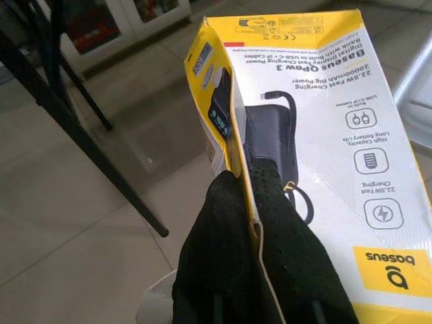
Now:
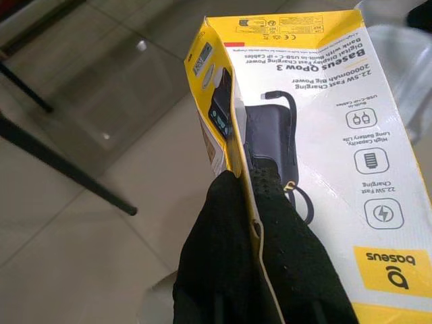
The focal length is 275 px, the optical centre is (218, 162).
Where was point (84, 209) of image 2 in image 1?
[120, 222]
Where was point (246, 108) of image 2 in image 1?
moved
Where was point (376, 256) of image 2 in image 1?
moved
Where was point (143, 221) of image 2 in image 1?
[171, 244]
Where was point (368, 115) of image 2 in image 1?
moved
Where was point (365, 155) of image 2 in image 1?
moved
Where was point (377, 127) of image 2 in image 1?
moved
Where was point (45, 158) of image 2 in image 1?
[103, 167]
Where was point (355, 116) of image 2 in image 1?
moved
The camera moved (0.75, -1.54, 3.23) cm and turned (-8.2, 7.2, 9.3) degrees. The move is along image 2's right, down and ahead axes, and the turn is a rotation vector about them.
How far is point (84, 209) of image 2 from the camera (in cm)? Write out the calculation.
Match in image 1: (120, 222)
Lens distortion: small
Corrected for the turn = (120, 222) rotated by (8.2, -7.2, -9.3) degrees = (91, 202)
Shift in x = 91 - 84 = 7 px, too small to triangulate
Depth ≈ 82.9 cm
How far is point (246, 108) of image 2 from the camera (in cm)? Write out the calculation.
Match in image 1: it moved, so can't triangulate
Depth ≈ 12.7 cm
